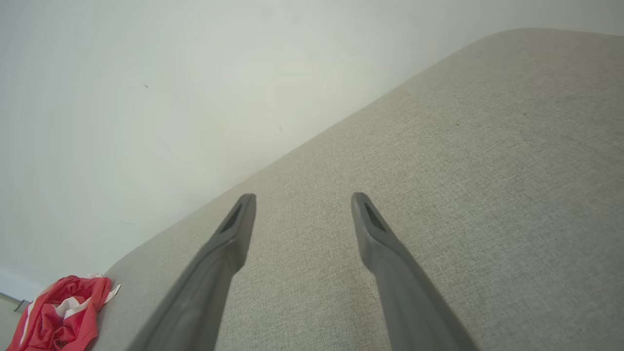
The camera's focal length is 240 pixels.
Quick one: depth of pixel (543, 54)? A rough figure will do.
Answer: 10 inches
What's the difference between how far pixel (382, 120) is and how far pixel (496, 238) is from the camera? A rough figure will do.
Answer: 7 inches
distance camera the garment seen at (61, 315)
A rough figure will do.
Answer: 14 inches
Of pixel (329, 74) and pixel (474, 112), which sits deeper in the scene?
Answer: pixel (329, 74)
